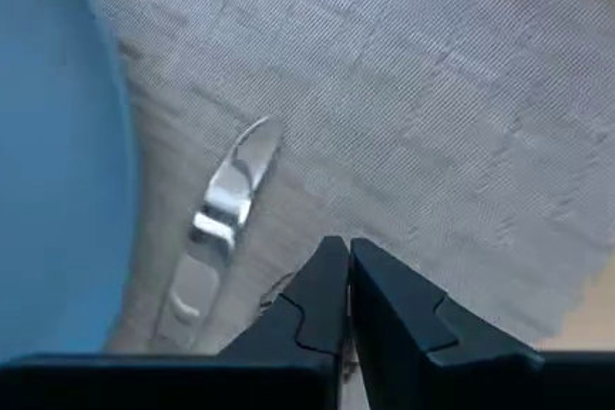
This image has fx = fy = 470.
**Question:** What's the depth to the silver knife? Use cm.
**Answer:** The camera is 17 cm from the silver knife.

**Question:** Would a ruler show the silver knife as wider than 3 cm? (yes/no)
**Answer:** no

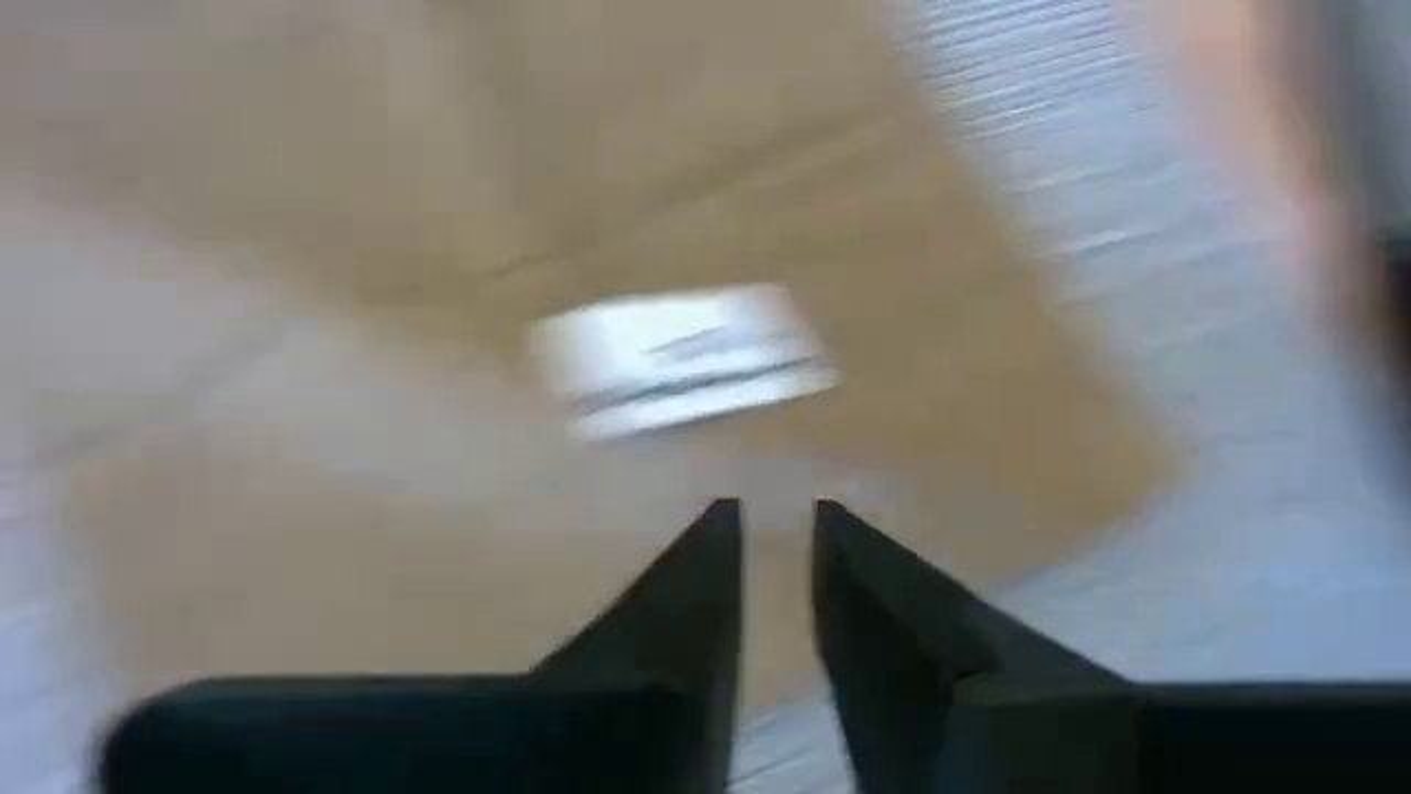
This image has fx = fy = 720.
**Question:** What's the depth to the white tag? Use cm.
**Answer:** The camera is 17 cm from the white tag.

**Question:** Would a ruler show the white tag as wider than 1 cm? (yes/no)
**Answer:** yes

